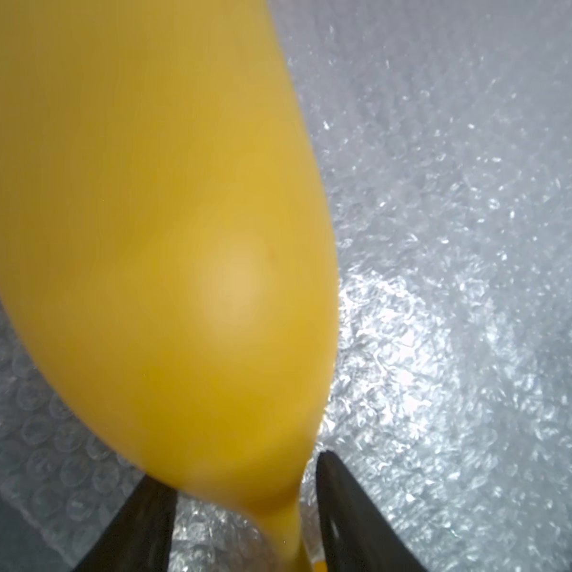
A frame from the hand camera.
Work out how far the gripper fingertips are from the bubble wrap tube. 0.195 meters
